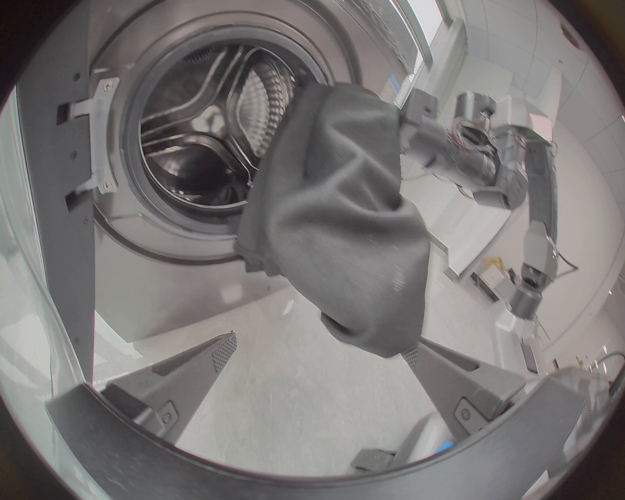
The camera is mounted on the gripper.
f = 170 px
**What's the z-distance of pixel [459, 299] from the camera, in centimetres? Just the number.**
120.4

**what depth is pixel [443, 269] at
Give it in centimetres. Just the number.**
153.8

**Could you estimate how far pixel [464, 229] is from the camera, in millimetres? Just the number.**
1777

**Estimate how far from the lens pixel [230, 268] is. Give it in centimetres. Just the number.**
34.8

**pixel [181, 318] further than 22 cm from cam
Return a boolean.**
True

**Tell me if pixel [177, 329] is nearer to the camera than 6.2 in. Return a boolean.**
False

